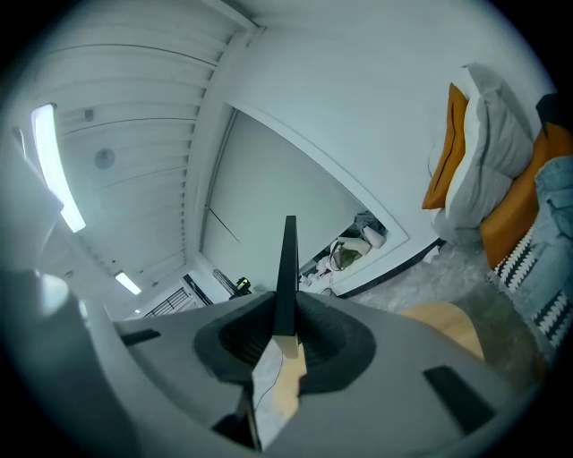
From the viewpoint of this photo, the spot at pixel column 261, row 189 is 1.64 m away.
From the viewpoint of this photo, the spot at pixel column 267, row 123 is 1.06 m away.
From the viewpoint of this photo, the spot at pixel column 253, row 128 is 1.34 m away.
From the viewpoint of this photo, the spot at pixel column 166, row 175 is 1.54 m away.
